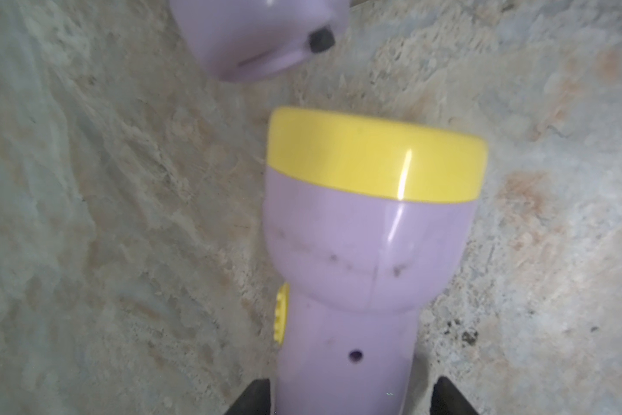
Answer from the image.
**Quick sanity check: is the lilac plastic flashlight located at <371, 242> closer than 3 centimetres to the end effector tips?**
nope

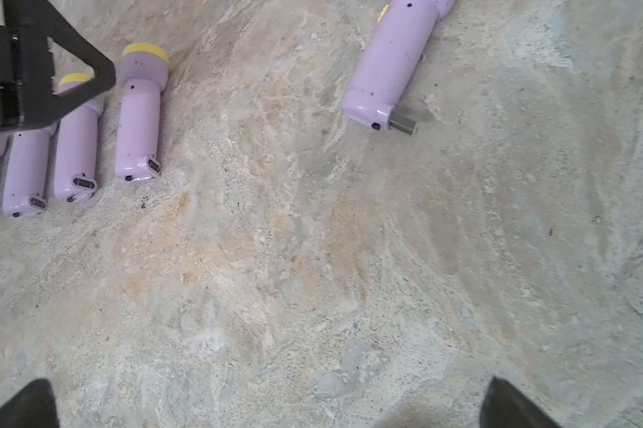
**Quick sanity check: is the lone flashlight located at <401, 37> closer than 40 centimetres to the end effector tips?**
yep

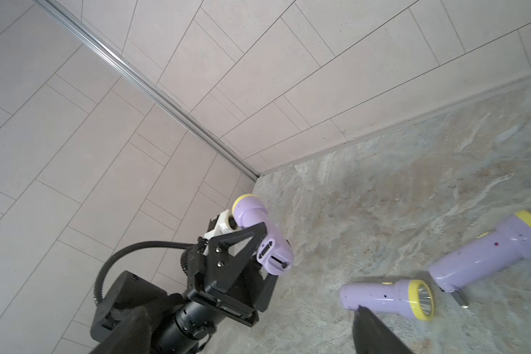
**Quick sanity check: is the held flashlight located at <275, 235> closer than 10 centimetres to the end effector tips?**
nope

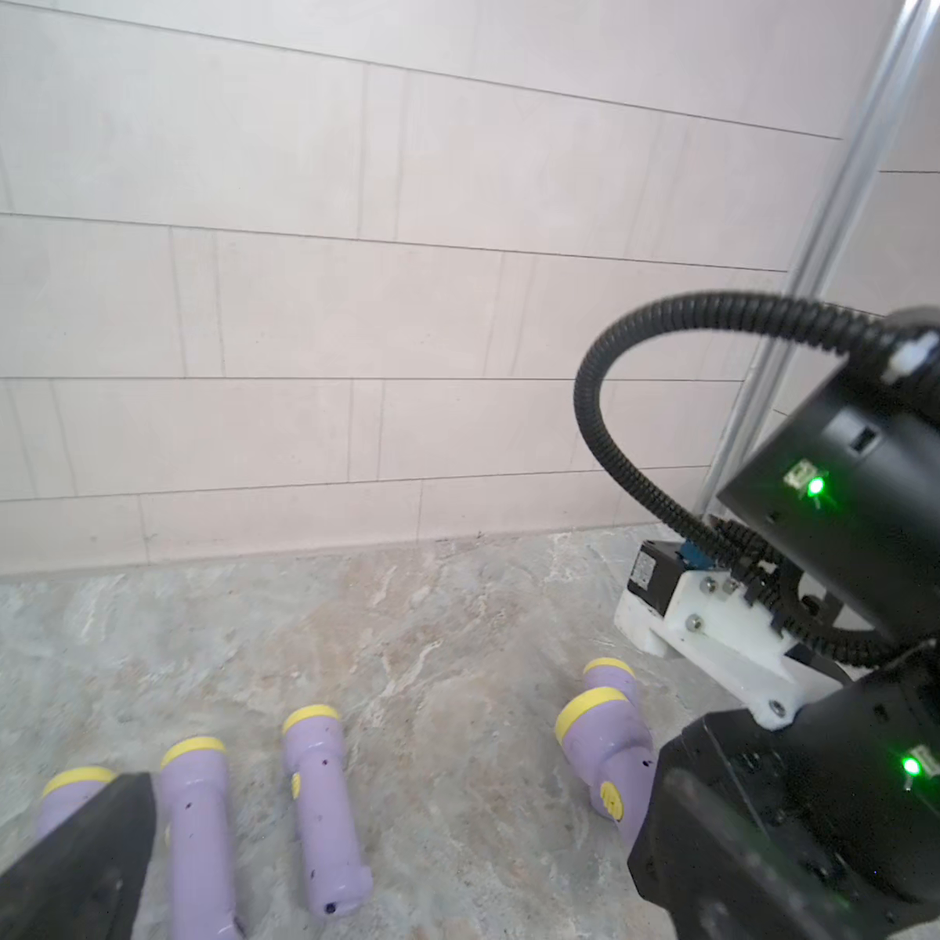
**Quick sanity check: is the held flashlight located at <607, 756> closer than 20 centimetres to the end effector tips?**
nope

